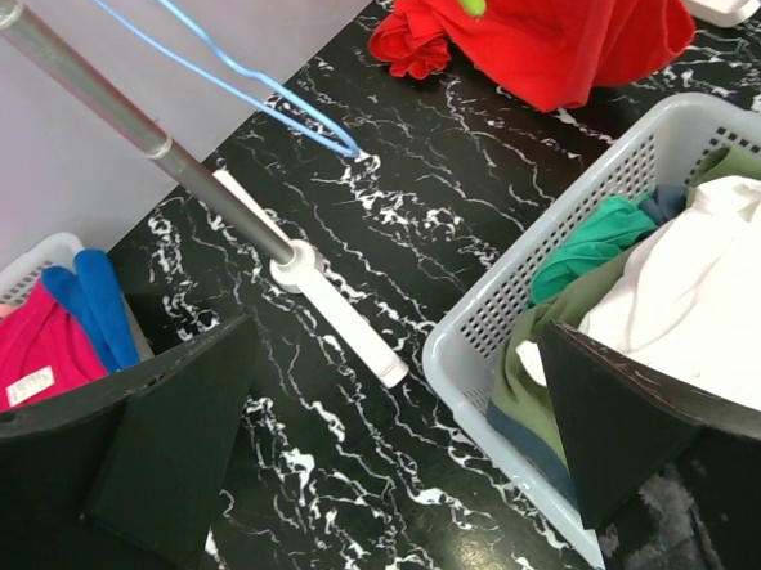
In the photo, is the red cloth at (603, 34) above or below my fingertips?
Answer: Above.
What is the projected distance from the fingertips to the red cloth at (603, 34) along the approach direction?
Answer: Roughly 345 millimeters.
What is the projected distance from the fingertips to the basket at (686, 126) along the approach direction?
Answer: Roughly 306 millimeters.
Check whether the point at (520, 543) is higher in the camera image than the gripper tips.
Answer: No.
